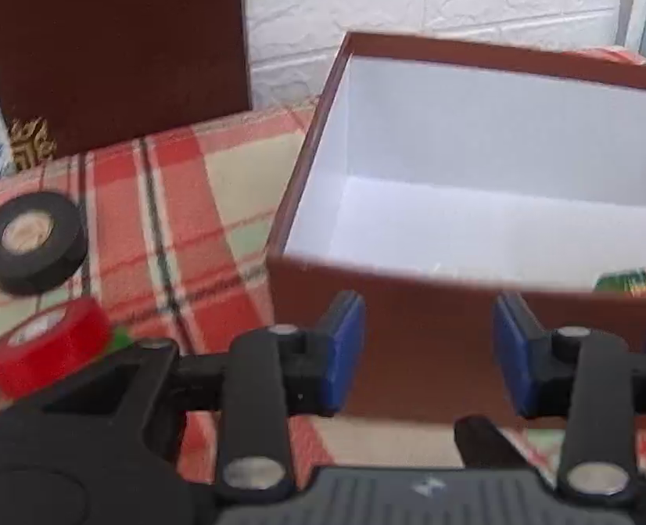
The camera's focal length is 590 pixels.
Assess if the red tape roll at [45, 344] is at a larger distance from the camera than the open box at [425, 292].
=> yes
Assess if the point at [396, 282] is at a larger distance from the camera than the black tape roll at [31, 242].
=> no
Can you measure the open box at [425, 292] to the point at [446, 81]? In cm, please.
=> 18.0
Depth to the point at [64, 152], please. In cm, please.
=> 43.0
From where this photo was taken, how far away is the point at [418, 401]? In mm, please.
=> 242
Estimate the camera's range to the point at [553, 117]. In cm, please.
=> 32.6
